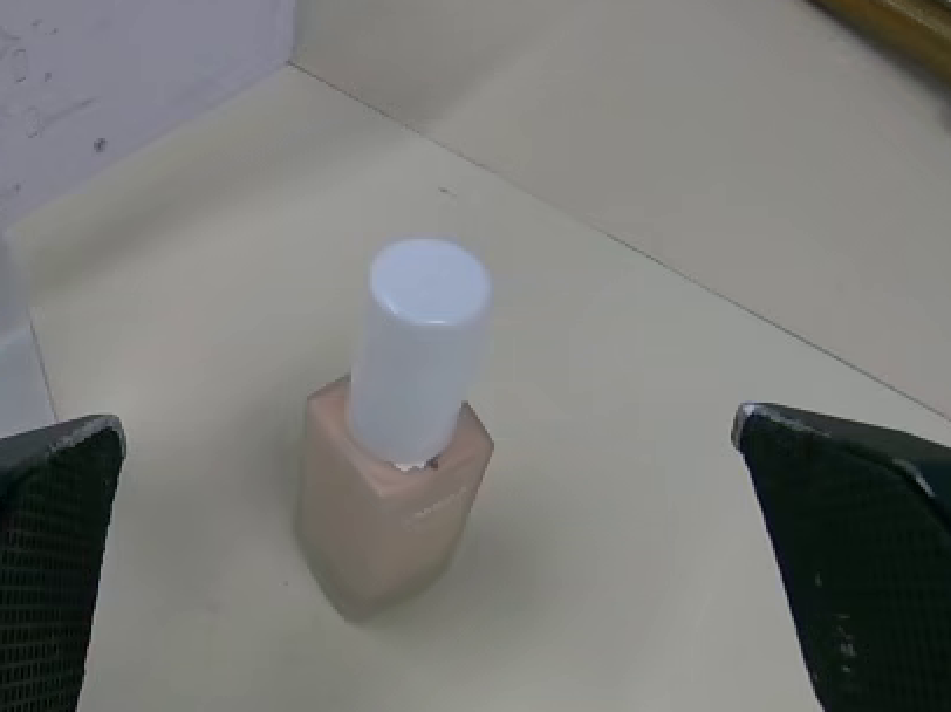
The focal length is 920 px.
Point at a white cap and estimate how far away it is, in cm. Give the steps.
Location: (429, 286)
Opposite edges: (362, 342), (477, 363)
Apparent size = √((477 - 362)² + (363 - 342)²) = 117 px
True size ≈ 2.2 cm
Depth = focal length · true size / apparent size = 920 · 2.2 / 117 = 17.3 cm
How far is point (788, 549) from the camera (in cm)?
9.3
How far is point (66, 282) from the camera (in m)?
0.304
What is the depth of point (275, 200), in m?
0.338
